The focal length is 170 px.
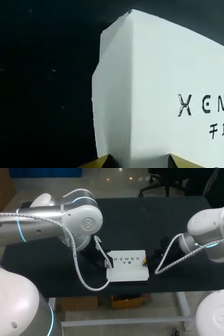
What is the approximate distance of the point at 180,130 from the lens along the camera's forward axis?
0.378 feet

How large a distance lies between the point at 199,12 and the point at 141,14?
132 millimetres

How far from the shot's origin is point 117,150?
0.349ft

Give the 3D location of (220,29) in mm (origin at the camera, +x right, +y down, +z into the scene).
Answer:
(158, -87, 204)

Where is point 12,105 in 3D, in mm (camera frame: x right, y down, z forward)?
(-71, 13, 102)

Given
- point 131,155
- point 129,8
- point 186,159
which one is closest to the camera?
point 131,155

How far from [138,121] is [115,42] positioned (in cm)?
5.3

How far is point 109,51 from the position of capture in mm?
113

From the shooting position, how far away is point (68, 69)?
11.9 cm

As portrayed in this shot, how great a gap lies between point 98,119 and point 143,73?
0.048m

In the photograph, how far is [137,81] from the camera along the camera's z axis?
0.325 feet

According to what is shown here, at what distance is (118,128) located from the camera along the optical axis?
10.6cm

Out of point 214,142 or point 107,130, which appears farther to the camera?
point 214,142

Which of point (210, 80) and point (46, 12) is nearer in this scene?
point (46, 12)

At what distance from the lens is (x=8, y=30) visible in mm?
100

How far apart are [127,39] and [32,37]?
0.223 feet

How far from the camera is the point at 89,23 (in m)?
0.126

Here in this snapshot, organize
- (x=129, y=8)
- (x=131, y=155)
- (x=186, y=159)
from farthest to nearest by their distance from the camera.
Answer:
(x=129, y=8)
(x=186, y=159)
(x=131, y=155)

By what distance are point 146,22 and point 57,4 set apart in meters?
0.070

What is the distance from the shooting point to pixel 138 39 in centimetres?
9.9

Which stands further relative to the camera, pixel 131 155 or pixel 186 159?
pixel 186 159

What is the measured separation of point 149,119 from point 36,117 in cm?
7.8

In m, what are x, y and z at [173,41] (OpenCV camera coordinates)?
(0.043, -0.031, 0.112)
